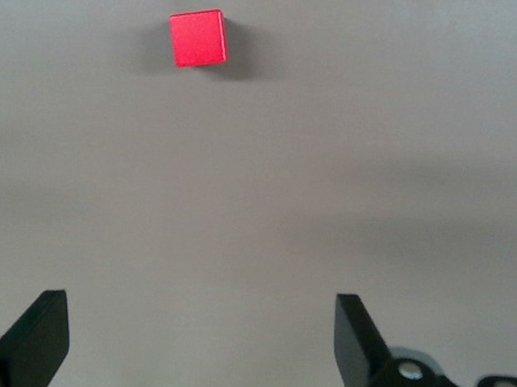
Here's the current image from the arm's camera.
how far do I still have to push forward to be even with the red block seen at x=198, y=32 11.5 in ahead.
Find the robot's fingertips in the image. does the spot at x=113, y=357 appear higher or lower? In the image, the spot at x=113, y=357 appears lower than the robot's fingertips.
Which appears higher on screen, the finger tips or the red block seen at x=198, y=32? In the 2D image, the red block seen at x=198, y=32 appears higher than the finger tips.
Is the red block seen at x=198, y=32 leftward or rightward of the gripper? Going by the photo, left.
